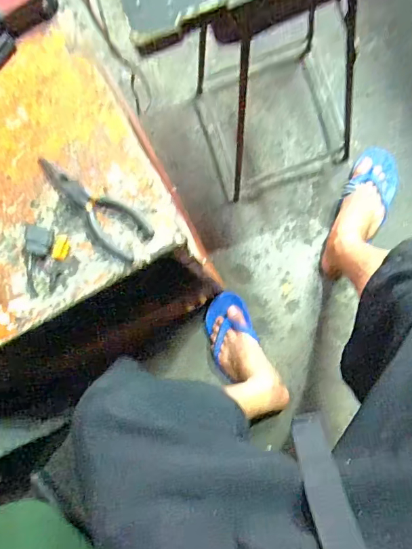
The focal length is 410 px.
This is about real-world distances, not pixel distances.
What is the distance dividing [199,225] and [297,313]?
0.306 meters

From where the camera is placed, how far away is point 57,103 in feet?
1.736

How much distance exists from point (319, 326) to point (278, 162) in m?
0.379

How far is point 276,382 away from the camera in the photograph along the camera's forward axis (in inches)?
31.93

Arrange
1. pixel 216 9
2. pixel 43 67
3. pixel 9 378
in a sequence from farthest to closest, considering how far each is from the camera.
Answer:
pixel 9 378 → pixel 43 67 → pixel 216 9

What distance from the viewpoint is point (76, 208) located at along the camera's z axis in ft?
1.668

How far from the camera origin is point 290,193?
98.4cm

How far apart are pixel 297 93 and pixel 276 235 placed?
0.315 metres

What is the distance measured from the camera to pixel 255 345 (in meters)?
0.853

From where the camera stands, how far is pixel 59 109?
52.8 cm

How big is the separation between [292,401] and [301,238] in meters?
0.373

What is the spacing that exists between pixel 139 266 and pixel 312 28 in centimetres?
74.3

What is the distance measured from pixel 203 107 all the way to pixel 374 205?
441mm

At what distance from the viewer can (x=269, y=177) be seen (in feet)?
3.270

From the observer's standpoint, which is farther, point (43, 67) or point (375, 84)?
point (375, 84)

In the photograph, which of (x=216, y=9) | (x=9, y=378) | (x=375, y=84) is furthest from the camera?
(x=375, y=84)

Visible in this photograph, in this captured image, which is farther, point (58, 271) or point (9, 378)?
point (9, 378)

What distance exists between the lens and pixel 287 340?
92.5cm

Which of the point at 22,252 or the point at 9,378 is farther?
the point at 9,378

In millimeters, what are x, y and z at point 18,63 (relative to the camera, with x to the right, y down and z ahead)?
(-204, -222, 544)

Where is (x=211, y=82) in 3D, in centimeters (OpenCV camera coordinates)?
(2.0, -39.1, 100.1)

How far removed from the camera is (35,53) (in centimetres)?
54.1

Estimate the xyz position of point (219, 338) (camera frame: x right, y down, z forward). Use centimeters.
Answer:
(3.3, 15.2, 91.2)
